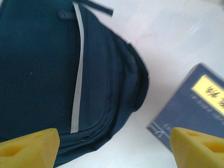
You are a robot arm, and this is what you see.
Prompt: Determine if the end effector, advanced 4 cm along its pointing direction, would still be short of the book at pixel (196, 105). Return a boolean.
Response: True

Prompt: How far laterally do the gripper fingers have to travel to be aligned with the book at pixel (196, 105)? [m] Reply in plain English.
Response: The arm's lateral step to align the jaws with the book at pixel (196, 105) is 0.113 m to the right.

